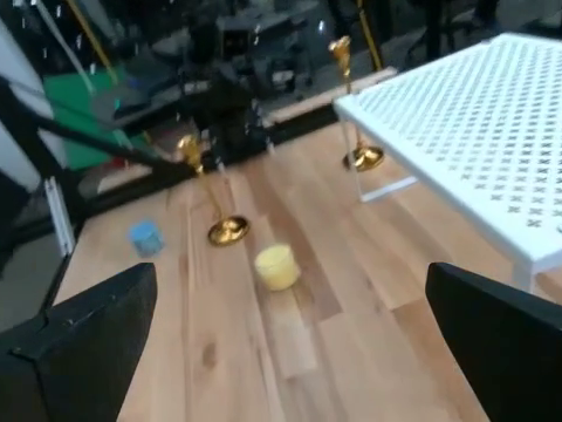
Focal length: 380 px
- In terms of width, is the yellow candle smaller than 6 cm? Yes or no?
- yes
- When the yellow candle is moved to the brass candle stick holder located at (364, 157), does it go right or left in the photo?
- right
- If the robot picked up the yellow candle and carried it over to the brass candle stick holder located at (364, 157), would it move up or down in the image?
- up
